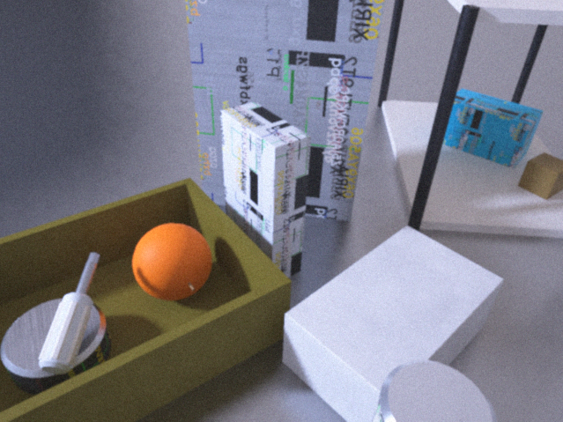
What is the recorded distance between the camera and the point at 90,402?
33.1 cm

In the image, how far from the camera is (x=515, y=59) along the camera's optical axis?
1145 mm

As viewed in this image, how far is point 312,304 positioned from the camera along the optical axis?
39.2 cm

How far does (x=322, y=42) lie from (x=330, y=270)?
24.7 centimetres

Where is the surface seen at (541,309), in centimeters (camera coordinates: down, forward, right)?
(10.5, 48.5, 27.5)

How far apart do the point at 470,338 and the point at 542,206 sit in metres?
0.274

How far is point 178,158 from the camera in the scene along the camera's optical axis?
0.712 meters

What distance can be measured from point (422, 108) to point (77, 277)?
66.0 cm

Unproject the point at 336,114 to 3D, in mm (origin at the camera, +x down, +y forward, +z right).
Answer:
(-108, 511, 61)

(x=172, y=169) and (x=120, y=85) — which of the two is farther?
(x=120, y=85)

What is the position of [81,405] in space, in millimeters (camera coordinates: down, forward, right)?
(140, 328, -143)

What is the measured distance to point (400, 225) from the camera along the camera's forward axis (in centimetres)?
59.2

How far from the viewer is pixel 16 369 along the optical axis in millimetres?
368

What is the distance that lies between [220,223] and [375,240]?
205 mm

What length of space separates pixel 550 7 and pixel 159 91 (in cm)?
69.7

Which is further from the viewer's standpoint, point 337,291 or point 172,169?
point 172,169

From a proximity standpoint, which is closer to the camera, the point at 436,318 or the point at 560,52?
the point at 436,318

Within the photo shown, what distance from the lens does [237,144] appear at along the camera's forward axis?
1.475ft

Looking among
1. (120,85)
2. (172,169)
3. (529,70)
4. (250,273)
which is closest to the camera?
(250,273)

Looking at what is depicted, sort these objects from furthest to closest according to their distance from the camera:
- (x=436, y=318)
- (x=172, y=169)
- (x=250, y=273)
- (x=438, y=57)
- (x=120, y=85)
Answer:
(x=438, y=57) > (x=120, y=85) > (x=172, y=169) > (x=250, y=273) > (x=436, y=318)

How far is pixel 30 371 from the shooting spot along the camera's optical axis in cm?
36.7

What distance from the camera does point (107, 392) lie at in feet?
1.103

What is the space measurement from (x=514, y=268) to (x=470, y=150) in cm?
24.9
